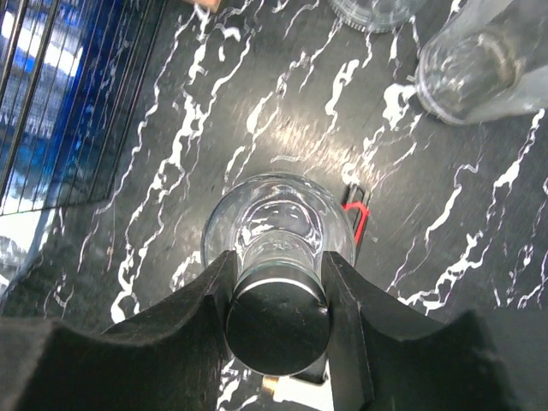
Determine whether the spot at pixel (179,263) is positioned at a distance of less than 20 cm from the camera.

no

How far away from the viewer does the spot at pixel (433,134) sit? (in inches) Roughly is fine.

roughly 13 in

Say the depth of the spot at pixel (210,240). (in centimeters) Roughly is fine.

roughly 20 cm

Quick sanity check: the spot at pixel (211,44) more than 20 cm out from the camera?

yes

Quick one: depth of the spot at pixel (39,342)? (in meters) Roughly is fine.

roughly 0.03 m

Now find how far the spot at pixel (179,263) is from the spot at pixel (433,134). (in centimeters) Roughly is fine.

roughly 27 cm

